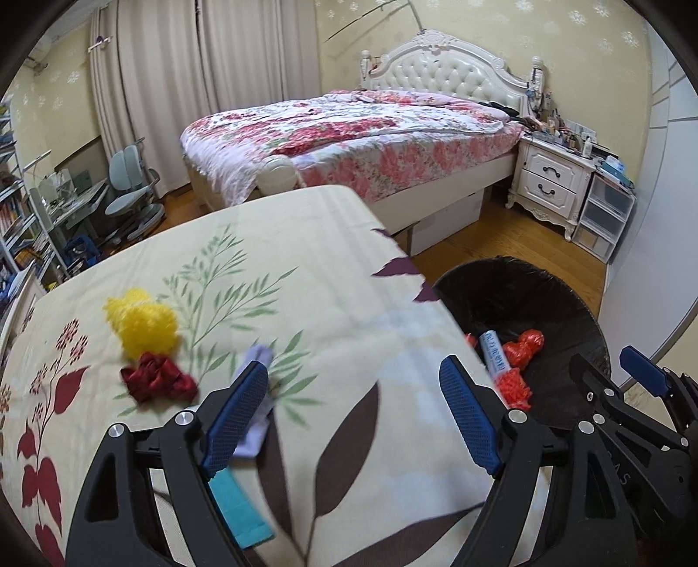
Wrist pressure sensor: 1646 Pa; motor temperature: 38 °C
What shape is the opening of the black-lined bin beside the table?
The bin's opening is round.

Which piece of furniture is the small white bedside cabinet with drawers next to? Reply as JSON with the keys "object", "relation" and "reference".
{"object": "white bedside cabinet", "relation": "next to", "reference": "bed"}

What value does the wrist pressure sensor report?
1646 Pa

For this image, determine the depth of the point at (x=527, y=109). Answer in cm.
129.1 cm

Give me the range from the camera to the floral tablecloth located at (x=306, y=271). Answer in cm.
24.9 cm

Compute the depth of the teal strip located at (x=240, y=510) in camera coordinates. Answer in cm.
10.2 cm

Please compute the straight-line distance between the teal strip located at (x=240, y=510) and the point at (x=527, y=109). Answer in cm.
233.2 cm

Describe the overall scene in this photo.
The photo shows a bedroom with a bed, a bedside cabinet, curtains and a desk area with a chair. In the foreground, black and blue gripper fingers reach over a table with a leafy patterned cover, where a few colourful crumpled items lie. A bin with a black liner stands beside the table with some items inside.

